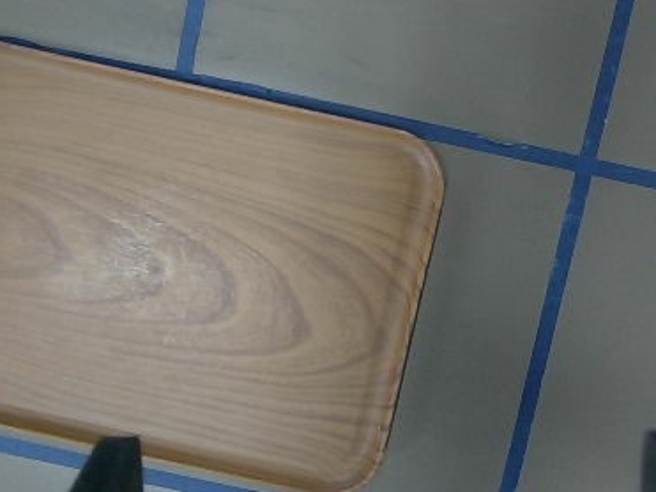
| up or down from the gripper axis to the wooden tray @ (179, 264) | down |
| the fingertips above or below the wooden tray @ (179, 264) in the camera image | below |
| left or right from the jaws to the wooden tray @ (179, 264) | left |
